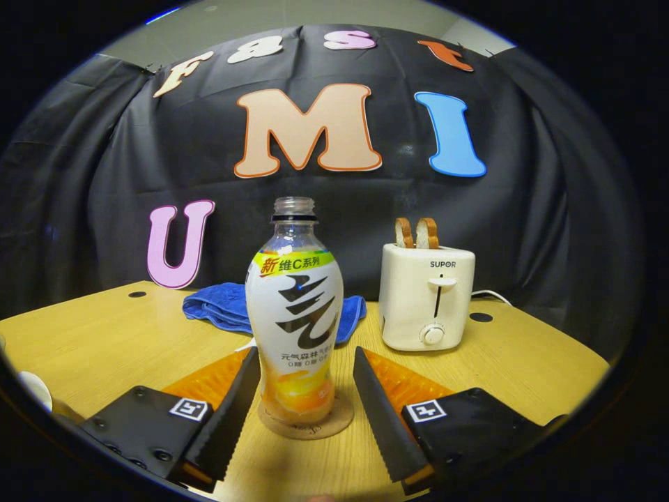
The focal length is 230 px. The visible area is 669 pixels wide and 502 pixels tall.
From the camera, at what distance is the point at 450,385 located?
17.7 centimetres

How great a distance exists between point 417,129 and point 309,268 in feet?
1.640

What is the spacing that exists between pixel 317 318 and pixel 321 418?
11.7cm

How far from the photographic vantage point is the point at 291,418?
0.120 m

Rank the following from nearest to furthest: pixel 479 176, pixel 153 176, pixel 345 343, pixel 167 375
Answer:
pixel 167 375, pixel 345 343, pixel 479 176, pixel 153 176

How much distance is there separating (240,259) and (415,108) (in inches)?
24.55

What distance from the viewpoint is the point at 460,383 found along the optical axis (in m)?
0.177

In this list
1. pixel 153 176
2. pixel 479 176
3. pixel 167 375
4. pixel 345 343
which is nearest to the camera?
pixel 167 375

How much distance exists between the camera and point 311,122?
452mm

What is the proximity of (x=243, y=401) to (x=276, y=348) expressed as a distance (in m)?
0.041

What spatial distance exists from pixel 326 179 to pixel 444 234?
29.2cm

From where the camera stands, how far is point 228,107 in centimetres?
47.4

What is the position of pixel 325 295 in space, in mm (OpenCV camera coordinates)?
(-5, 26, 112)

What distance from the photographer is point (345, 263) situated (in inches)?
19.31

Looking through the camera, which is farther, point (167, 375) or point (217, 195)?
point (217, 195)

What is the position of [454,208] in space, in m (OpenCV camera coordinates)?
(0.265, -0.106, 0.430)

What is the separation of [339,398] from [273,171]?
20.04 inches

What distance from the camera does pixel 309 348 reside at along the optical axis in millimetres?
112

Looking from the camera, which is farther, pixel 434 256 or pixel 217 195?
pixel 217 195

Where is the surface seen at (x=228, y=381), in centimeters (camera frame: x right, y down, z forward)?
(-5.5, 7.9, 9.0)

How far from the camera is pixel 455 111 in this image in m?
0.393

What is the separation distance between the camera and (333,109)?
17.37 inches
